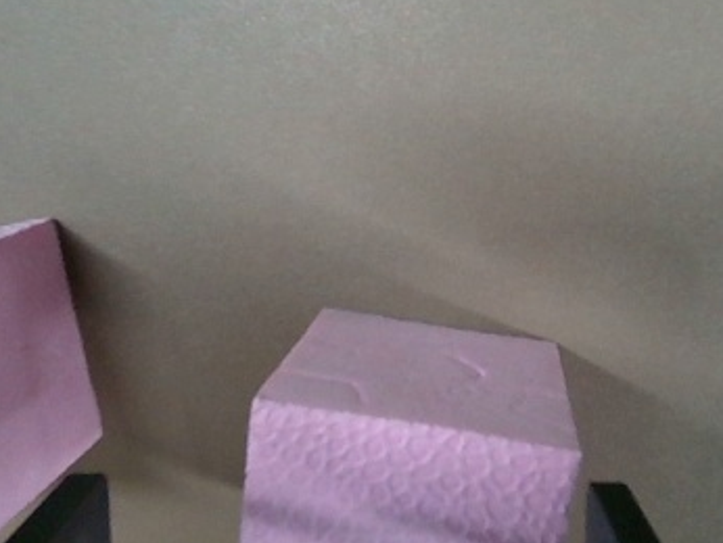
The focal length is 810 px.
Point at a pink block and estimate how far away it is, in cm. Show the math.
Location: (414, 447)
Opposite edges: (245, 491), (562, 539)
Span in the image = √((562 - 245)² + (539 - 491)²) = 321 px
Real span ≈ 5.9 cm
Depth = focal length × real span / span in the image = 810 × 5.9 / 321 = 14.9 cm
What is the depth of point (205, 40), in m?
0.202
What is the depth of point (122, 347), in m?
0.220
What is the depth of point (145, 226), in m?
0.212
